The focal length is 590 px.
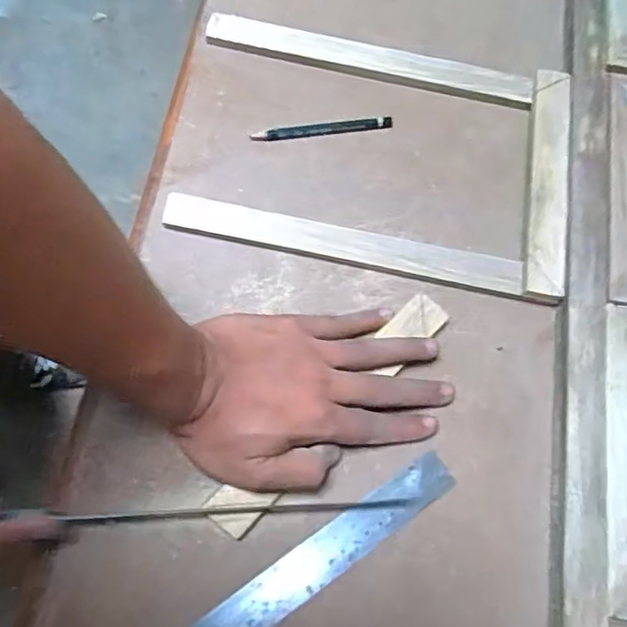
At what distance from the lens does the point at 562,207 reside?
17.80 inches

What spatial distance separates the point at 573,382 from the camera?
40.0 centimetres

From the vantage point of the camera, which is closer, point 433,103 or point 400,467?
point 400,467

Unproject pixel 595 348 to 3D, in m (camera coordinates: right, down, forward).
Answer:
(0.196, 0.024, 0.408)

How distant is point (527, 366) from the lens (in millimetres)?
428

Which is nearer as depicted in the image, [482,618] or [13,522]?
[13,522]

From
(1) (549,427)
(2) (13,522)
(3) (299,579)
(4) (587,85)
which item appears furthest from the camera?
(4) (587,85)

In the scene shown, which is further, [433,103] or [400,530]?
[433,103]

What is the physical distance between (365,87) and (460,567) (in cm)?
36.8

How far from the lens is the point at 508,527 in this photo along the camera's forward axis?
0.389m

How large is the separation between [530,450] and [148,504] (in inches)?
10.15

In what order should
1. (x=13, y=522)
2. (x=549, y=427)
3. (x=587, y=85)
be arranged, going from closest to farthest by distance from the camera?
(x=13, y=522) → (x=549, y=427) → (x=587, y=85)

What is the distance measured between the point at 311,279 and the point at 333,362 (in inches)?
2.94

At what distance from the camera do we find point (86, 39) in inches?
56.12

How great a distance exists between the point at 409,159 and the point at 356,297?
12.6 cm

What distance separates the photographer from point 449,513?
39.0cm

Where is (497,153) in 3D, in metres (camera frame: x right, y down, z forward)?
(0.148, -0.129, 0.476)

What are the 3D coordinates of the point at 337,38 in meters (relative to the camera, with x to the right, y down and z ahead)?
(0.020, -0.227, 0.485)

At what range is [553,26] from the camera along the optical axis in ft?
1.668

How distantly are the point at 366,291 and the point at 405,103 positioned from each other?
0.548 ft

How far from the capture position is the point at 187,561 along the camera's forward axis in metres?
0.366

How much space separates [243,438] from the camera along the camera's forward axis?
1.134 ft

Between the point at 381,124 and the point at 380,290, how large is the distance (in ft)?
0.460
